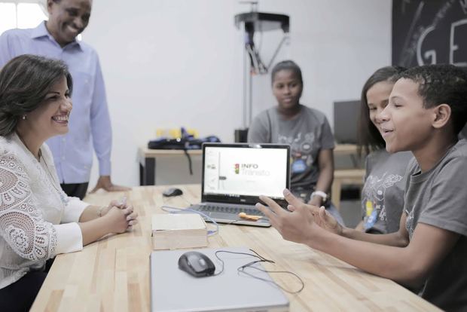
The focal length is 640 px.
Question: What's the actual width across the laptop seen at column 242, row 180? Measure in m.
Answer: 0.37 m.

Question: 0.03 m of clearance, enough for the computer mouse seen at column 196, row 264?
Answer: No.

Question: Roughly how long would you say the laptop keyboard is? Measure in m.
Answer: 0.26 m.

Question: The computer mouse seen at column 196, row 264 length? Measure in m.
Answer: 0.10 m.

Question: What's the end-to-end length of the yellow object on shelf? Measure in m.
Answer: 0.30 m.

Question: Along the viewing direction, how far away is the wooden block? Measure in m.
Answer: 1.99 m.

